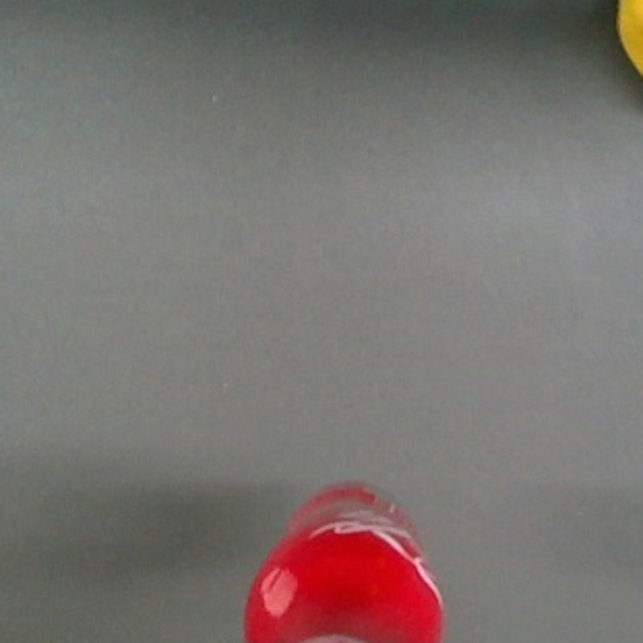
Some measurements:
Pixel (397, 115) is 0.0cm above the table.
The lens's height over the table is 50.5cm.
